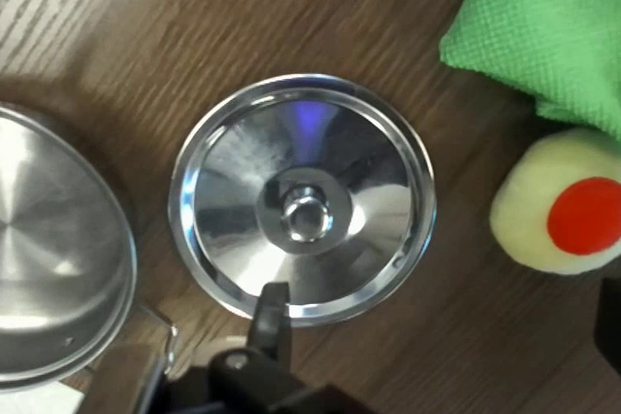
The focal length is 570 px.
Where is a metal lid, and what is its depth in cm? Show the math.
Location: (300, 200)
Opposite edges: (173, 177), (433, 220)
Size in the image = √((433 − 173)² + (220 − 177)²) = 264 px
Real size ≈ 10.0 cm
Distance = focal length × real size ÷ size in the image = 570 × 10.0 ÷ 264 = 21.6 cm
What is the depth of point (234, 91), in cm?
20.4
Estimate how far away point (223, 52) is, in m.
0.199
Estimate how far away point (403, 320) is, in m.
0.250
